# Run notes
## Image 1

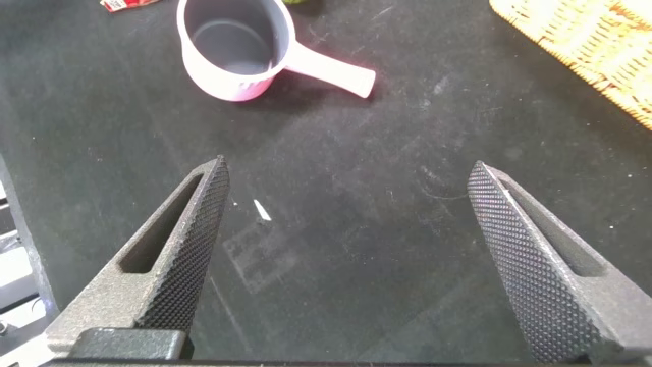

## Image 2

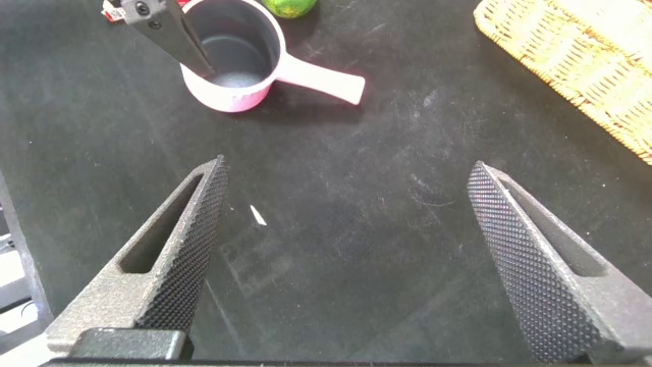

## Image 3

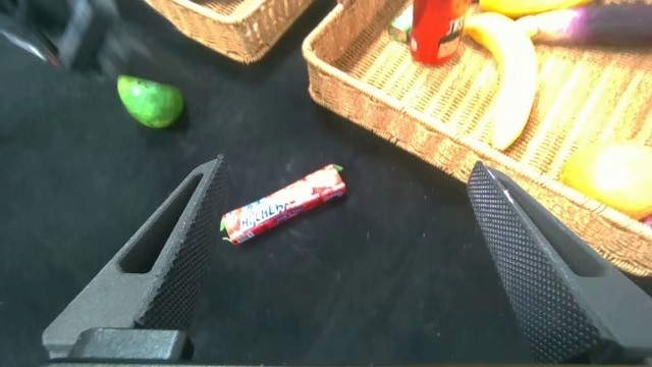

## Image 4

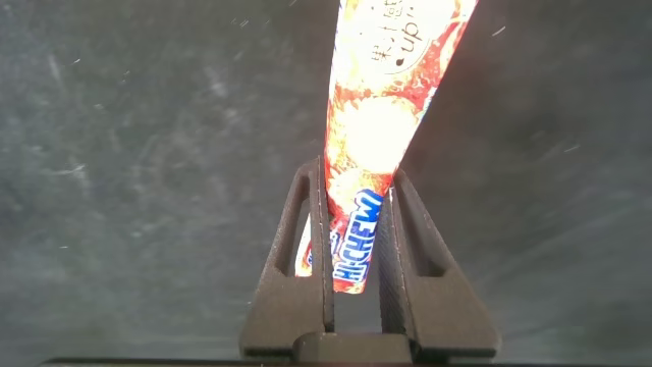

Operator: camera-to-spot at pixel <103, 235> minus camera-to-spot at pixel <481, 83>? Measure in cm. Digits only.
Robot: 6.0
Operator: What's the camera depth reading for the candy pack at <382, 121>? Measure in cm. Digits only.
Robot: 9.1
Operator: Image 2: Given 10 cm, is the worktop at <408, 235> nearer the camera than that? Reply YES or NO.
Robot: NO
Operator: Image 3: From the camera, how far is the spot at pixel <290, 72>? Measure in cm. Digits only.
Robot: 42.7
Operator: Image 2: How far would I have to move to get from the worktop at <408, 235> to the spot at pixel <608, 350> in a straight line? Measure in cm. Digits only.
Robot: 19.8
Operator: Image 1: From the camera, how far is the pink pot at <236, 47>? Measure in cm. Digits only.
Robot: 31.3
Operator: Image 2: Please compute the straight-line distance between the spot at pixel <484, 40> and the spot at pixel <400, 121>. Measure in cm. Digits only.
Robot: 11.6
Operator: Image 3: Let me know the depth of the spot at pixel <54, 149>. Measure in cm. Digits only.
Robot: 40.2
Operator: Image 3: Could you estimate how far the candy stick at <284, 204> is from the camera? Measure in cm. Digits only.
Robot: 33.1
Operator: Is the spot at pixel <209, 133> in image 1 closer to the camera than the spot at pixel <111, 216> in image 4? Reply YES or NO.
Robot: NO
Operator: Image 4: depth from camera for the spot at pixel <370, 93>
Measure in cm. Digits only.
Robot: 8.6
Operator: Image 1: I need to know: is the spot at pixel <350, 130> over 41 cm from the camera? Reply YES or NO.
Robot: NO
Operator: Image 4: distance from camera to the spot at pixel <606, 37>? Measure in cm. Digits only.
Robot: 17.8
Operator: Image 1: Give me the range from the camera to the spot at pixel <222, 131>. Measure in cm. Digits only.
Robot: 30.0
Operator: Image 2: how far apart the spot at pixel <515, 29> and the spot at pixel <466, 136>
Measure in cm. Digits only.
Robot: 10.0
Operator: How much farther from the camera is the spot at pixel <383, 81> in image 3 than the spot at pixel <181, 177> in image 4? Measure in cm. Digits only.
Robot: 17.1
